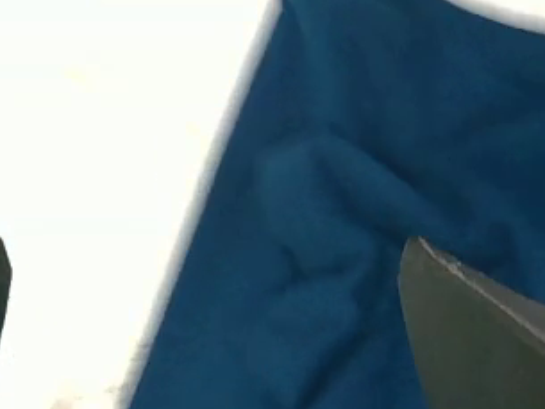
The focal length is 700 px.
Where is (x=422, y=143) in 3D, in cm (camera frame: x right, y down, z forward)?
(6.7, -2.8, 32.2)

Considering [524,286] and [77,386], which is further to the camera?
[77,386]

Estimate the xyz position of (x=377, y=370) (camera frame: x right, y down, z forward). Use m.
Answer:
(0.042, 0.067, 0.290)

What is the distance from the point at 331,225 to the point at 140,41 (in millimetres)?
160

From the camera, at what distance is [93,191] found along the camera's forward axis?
0.366 meters

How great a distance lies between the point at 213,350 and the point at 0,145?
178 millimetres

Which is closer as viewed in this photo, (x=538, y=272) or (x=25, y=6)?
(x=538, y=272)

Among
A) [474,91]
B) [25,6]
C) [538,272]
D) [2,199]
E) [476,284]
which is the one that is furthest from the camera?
[25,6]

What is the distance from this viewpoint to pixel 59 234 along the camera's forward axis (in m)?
0.365

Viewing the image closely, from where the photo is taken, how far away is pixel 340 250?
30.5cm

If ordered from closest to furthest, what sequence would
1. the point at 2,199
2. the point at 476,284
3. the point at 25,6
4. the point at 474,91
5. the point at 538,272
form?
the point at 476,284 → the point at 538,272 → the point at 474,91 → the point at 2,199 → the point at 25,6

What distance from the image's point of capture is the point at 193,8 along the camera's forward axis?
38.1 cm

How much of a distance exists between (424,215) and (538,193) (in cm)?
4.7

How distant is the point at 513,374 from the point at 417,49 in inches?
10.22

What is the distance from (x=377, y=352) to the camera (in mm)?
292

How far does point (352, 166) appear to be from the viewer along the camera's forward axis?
1.046 ft

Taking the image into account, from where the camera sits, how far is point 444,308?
0.128 meters

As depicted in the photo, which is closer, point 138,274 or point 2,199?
point 138,274

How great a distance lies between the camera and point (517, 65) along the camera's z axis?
12.83 inches

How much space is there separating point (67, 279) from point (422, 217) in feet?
0.593

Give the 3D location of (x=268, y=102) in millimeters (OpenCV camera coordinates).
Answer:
(-2, -51, 349)

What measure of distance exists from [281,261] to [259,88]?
0.090 m

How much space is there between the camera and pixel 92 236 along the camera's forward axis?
360mm
